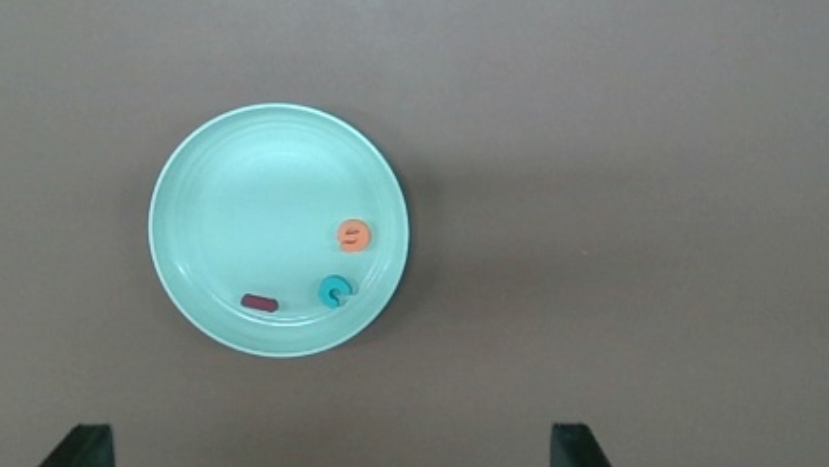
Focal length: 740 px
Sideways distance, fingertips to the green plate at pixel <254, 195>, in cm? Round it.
left by 9 centimeters
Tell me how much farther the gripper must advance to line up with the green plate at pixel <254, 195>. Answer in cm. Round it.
about 42 centimeters
